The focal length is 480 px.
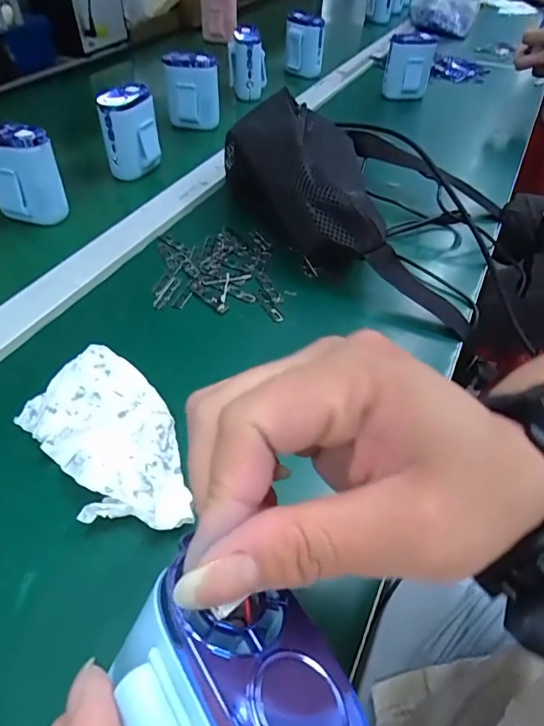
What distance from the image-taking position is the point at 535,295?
0.71m

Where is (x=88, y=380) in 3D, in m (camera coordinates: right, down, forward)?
(-0.124, 0.012, 0.321)

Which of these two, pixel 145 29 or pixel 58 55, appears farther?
pixel 145 29

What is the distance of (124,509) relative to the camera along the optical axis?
0.843 ft

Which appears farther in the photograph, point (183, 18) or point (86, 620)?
point (183, 18)

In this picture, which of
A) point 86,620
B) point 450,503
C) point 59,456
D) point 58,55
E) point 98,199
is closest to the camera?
point 450,503

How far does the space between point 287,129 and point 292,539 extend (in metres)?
0.45

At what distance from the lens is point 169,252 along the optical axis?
1.465 ft

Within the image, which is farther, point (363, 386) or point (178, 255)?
point (178, 255)

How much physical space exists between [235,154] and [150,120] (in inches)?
5.22

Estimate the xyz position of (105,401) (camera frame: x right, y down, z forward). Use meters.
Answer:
(-0.111, 0.026, 0.317)

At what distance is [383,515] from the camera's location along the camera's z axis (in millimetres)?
123

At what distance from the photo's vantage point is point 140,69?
0.93m

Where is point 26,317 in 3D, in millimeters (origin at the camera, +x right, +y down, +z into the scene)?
(-191, -35, 370)

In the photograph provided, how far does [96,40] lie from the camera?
82.8 centimetres

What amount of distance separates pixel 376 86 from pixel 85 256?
629mm

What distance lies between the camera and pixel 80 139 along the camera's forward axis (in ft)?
2.56

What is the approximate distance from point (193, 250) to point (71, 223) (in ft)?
0.56

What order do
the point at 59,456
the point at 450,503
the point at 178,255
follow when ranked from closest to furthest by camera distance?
the point at 450,503 → the point at 59,456 → the point at 178,255

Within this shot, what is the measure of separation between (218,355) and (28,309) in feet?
0.51

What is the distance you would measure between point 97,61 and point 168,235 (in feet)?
2.10

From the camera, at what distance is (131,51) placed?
0.91m

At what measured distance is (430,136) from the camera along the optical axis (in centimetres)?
91.1
